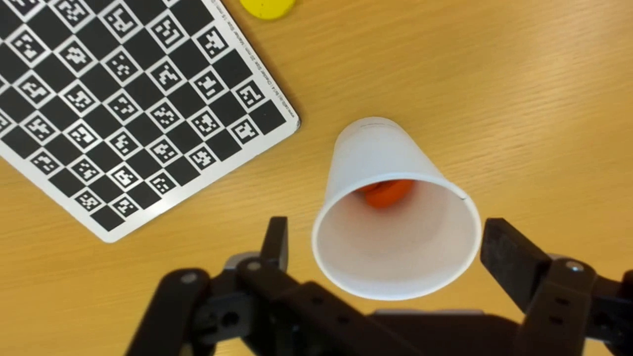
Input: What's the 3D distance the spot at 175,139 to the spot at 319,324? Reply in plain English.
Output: Estimated: 8.7in.
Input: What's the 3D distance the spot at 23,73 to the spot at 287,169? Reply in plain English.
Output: Estimated: 7.4in.
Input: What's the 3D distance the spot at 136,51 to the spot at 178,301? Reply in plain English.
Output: Estimated: 7.8in.
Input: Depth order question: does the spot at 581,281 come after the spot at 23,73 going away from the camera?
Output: no
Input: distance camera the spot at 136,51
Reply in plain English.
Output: About 9.3in.
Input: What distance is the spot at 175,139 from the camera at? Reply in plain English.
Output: 10.5in or so.
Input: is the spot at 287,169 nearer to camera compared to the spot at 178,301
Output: no
